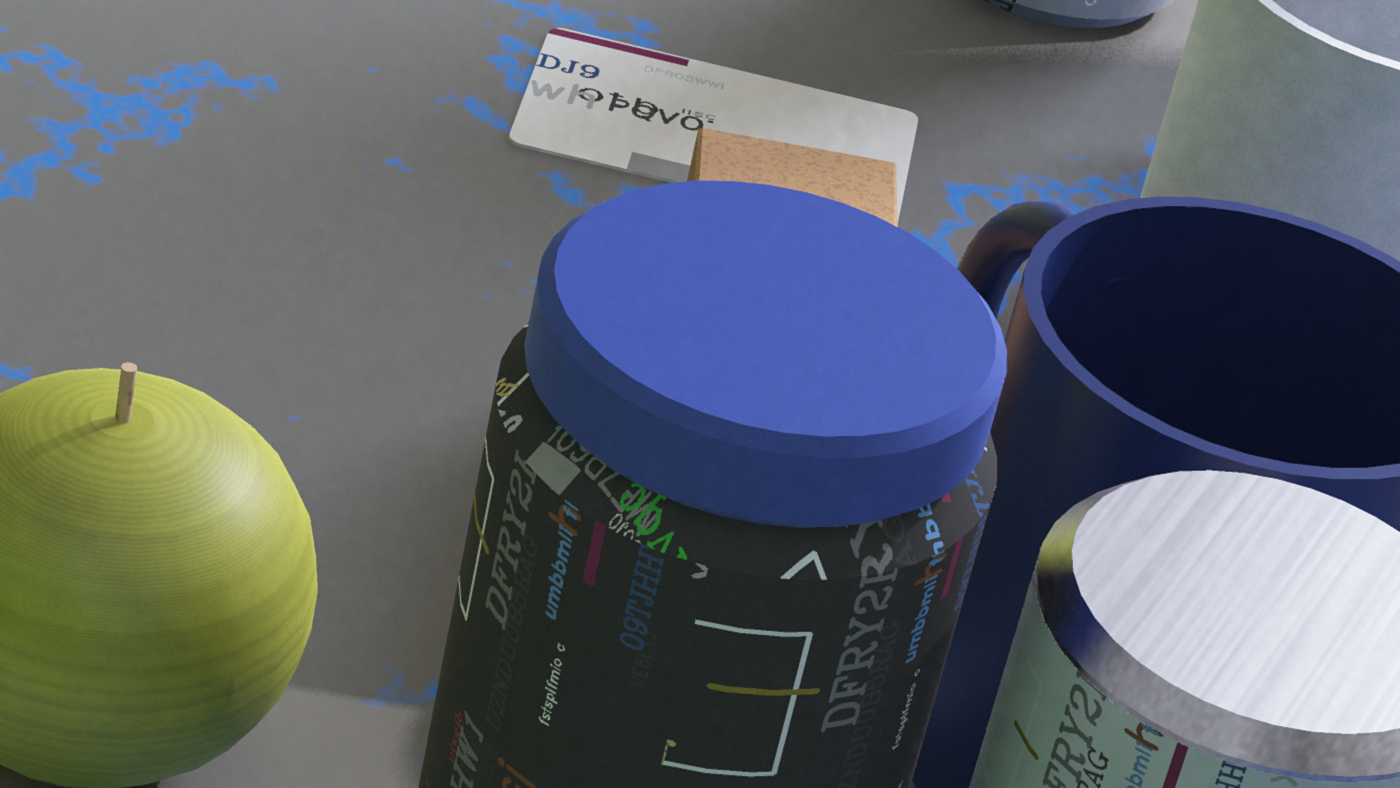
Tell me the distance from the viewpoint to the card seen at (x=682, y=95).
86.3 centimeters or so.

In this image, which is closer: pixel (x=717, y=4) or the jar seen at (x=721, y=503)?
The closer one is the jar seen at (x=721, y=503).

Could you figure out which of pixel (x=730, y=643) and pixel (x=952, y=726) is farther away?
Pixel (x=952, y=726).

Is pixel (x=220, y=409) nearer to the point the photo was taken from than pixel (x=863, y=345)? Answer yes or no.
no

